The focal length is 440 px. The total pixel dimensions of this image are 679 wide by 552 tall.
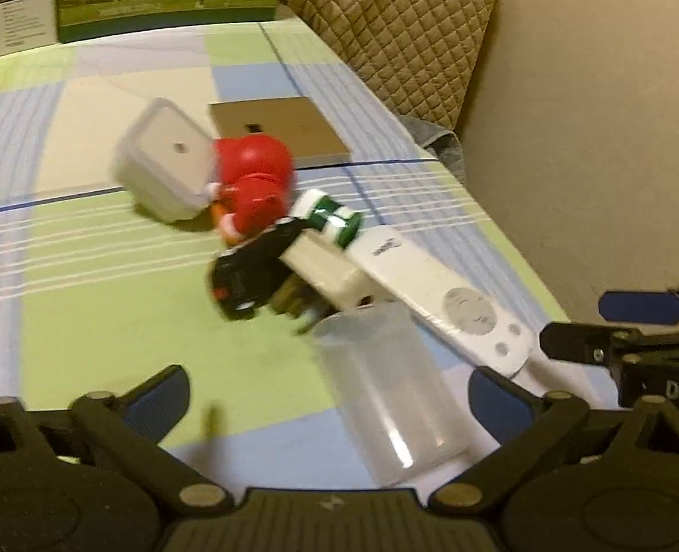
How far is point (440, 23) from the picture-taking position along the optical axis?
2.215 ft

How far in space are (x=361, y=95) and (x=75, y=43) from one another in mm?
329

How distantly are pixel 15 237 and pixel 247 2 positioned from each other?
1.341 feet

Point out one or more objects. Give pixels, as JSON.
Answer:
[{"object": "clear cup", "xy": [389, 391]}]

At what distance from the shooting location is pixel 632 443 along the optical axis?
66 mm

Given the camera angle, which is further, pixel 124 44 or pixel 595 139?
pixel 595 139

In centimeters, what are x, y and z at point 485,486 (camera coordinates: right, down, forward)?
(2.4, 3.4, 6.3)

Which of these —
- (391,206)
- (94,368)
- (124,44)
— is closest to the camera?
(94,368)

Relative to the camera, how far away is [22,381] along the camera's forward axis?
0.162 metres

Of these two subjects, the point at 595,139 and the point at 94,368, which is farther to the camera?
the point at 595,139

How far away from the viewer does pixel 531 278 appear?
0.284m

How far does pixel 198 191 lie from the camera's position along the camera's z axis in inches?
9.25

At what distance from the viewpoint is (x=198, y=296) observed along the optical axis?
0.218 metres

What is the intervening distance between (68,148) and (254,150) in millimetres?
153

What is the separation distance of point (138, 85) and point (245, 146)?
0.594 ft

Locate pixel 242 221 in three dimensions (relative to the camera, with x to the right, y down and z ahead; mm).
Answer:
(-52, -29, 230)

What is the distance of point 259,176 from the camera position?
23.8 cm

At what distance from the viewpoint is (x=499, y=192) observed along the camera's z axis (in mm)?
887
